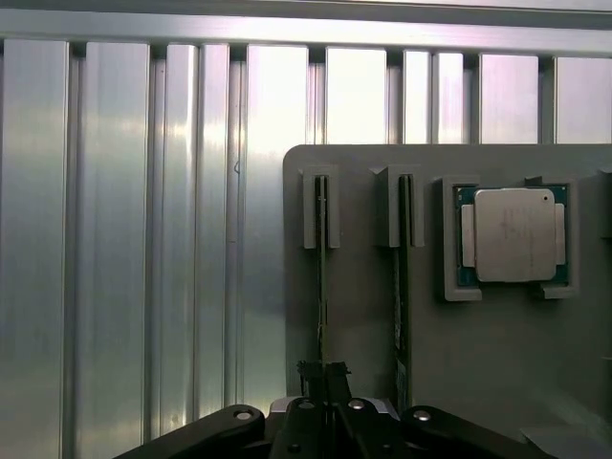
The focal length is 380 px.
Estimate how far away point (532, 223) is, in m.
0.170
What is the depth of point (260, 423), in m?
0.098
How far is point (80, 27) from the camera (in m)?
0.185
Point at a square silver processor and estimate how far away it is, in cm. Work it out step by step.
Location: (513, 217)
Edge pixels: (515, 188), (515, 281)
Span in the image = 281 - 188 = 93 px
Actual span ≈ 4.2 cm
Distance from the camera = focal length × actual span / span in the image = 380 × 4.2 / 93 = 17.2 cm
